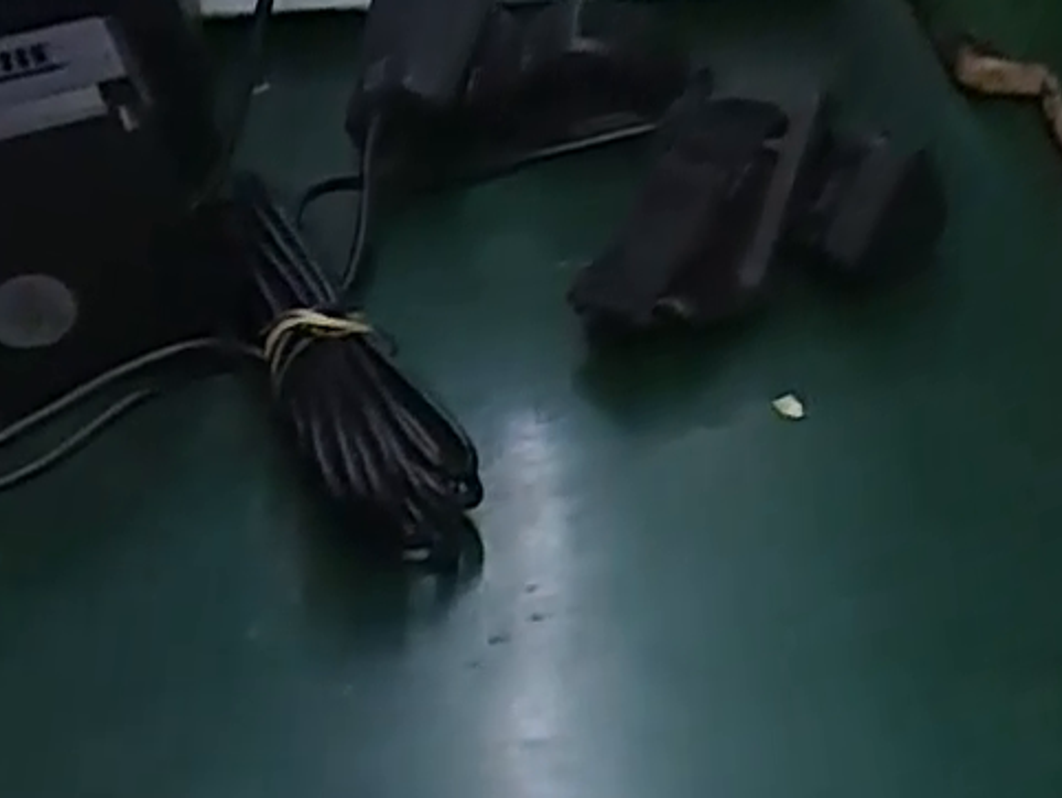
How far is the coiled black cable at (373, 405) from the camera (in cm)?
28.1
